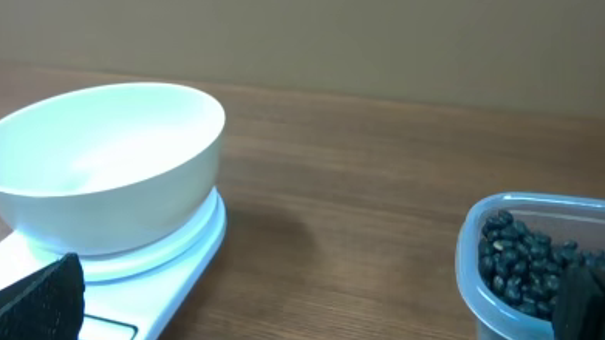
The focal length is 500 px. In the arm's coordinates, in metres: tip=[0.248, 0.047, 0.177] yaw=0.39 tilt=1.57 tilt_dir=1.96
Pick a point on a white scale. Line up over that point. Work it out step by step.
White scale: pixel (141, 280)
Where the gripper would land: below the image
Gap right in the image ≈ -0.122 m
Gap up in the image ≈ 0.173 m
Image right, in the arm's axes = (cos(yaw), sin(yaw)) = (cos(0.39), sin(0.39)) = (0.925, 0.380)
Image up, in the arm's axes = (-sin(yaw), cos(yaw)) = (-0.380, 0.925)
Move = gap right · image right + gap up · image up = -0.122 · (0.925, 0.380) + 0.173 · (-0.380, 0.925) = (-0.179, 0.114) m
Goal = tip + move = (0.248, 0.047) + (-0.179, 0.114) = (0.069, 0.161) m
Length of the move = √((-0.179)² + 0.114²) = 0.212 m
Lined up before the move (within 0.02 m)? 0.212 ≥ 0.02, so no
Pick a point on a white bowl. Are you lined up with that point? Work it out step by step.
White bowl: pixel (93, 167)
Where the gripper would land: below the image
Gap right in the image ≈ -0.190 m
Gap up in the image ≈ 0.272 m
Image right, in the arm's axes = (cos(yaw), sin(yaw)) = (cos(0.39), sin(0.39)) = (0.925, 0.380)
Image up, in the arm's axes = (-sin(yaw), cos(yaw)) = (-0.380, 0.925)
Move = gap right · image right + gap up · image up = -0.190 · (0.925, 0.380) + 0.272 · (-0.380, 0.925) = (-0.279, 0.179) m
Goal = tip + move = (0.248, 0.047) + (-0.279, 0.179) = (-0.031, 0.226) m
Length of the move = √((-0.279)² + 0.179²) = 0.331 m
Lined up (within 0.02 m)? 0.331 ≥ 0.02, so no
